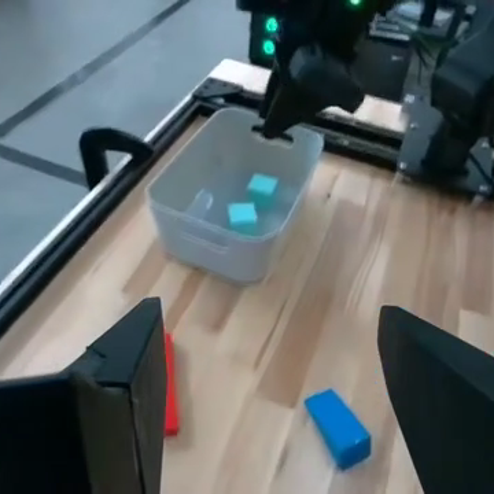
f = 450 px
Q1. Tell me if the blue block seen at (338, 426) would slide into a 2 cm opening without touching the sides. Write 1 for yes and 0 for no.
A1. 0

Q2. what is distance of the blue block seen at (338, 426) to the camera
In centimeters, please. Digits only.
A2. 36.6

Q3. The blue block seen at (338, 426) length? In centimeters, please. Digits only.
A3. 6.4

